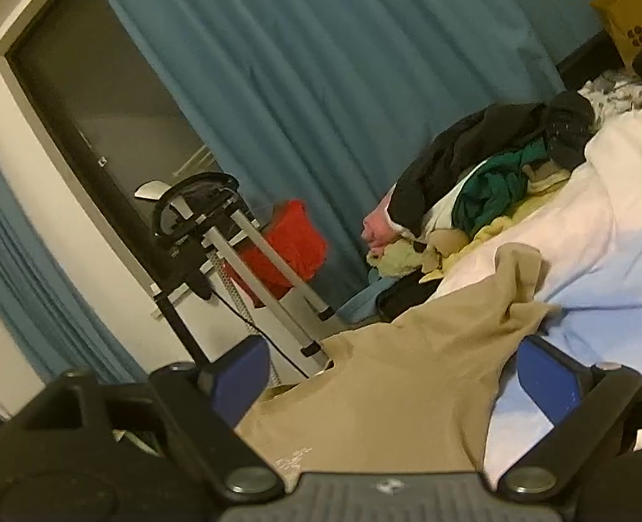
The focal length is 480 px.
Quick one: depth of the spot at (602, 79) in m? Round it. Tell me briefly.
Answer:
Somewhere near 1.2m.
Quick one: depth of the spot at (288, 94) in m? Round it. Tell me briefly.
Answer:
Somewhere near 1.5m.
Quick one: depth of the spot at (292, 281) in m? Round it. Tell me briefly.
Answer:
Somewhere near 1.4m.
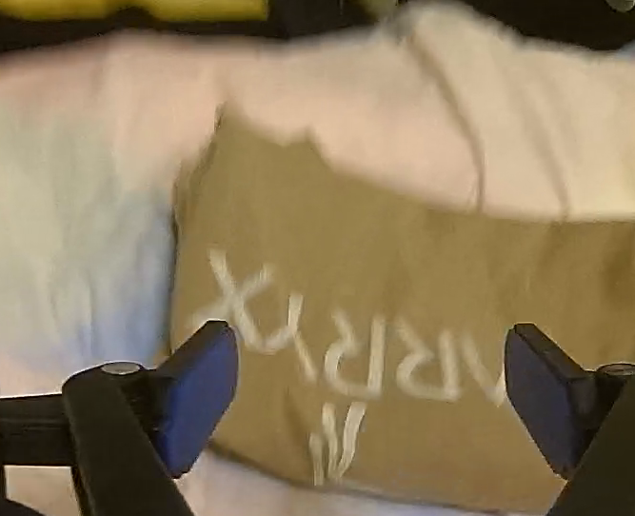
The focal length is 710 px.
Quick one: depth of the spot at (194, 9) in m? Round it. Tell me briefly.
Answer:
Somewhere near 0.9m.
Quick one: depth of the spot at (7, 260) in m? Round it. Tell me briefly.
Answer:
Somewhere near 0.3m.
Quick one: depth of the spot at (399, 105) in m? Round it. Tell me briefly.
Answer:
Somewhere near 0.5m.
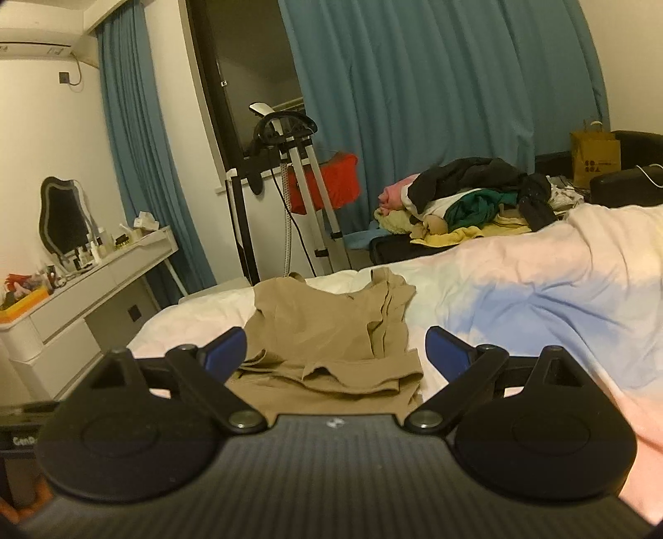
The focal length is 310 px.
Quick one: depth of the spot at (87, 334) in m? Round it. Tell me briefly.
Answer:
Somewhere near 0.9m.
Quick one: depth of the spot at (321, 391) in m? Round it. Tell me briefly.
Answer:
Somewhere near 0.3m.
Quick one: depth of the spot at (245, 84) in m? Round it. Tell me briefly.
Answer:
Somewhere near 1.7m.
